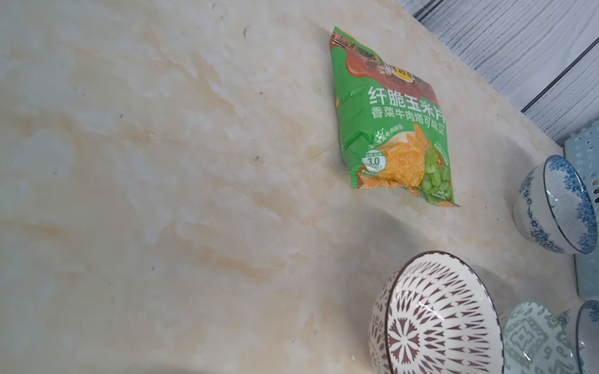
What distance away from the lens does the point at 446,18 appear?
17.00 inches

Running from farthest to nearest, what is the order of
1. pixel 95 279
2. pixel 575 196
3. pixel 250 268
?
pixel 575 196
pixel 250 268
pixel 95 279

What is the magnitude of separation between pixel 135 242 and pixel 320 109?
7.08 inches

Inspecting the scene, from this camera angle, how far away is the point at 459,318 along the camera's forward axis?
23.2 cm

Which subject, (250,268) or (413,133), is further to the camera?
(413,133)

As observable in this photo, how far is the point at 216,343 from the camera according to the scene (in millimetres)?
185

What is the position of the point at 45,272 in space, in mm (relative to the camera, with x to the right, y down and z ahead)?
(-127, 41, 165)

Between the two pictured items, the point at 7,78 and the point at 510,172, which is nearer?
the point at 7,78

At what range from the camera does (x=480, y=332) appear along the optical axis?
22.5cm

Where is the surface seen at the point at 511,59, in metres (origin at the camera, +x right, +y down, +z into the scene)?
(0.300, -0.165, 0.456)

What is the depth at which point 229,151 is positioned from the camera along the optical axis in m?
0.236

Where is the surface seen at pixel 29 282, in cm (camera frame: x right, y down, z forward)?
(-13.1, 4.5, 16.1)

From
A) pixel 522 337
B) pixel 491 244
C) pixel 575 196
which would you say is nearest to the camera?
pixel 522 337

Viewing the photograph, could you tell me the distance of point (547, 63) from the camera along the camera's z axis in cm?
45.6

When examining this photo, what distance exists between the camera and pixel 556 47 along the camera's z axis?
1.445 ft

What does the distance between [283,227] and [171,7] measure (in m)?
0.170

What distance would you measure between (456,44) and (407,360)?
404 mm

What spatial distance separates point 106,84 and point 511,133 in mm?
487

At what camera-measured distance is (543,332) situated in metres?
0.266

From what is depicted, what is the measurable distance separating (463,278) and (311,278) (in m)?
0.113

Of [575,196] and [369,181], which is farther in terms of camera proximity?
[575,196]

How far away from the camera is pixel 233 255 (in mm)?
210

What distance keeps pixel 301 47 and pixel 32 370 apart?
0.932ft
